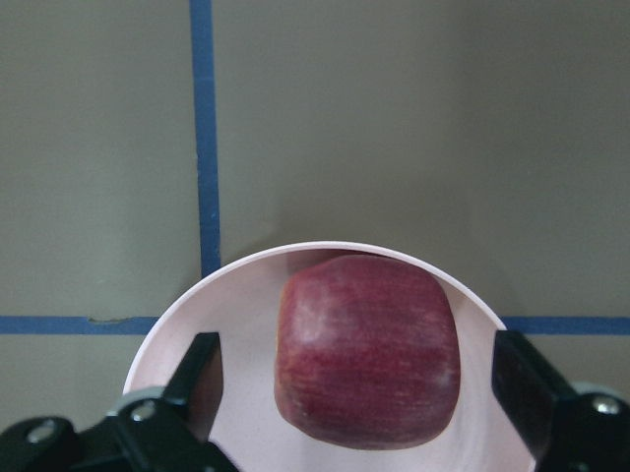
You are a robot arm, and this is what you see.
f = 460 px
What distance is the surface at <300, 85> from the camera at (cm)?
21.4 cm
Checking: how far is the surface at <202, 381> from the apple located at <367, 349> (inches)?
2.2 in
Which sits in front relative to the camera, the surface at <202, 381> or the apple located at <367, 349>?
the surface at <202, 381>
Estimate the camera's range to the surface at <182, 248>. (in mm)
229 mm
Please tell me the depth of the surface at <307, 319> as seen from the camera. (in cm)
16.2 cm
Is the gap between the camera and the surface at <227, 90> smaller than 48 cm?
yes
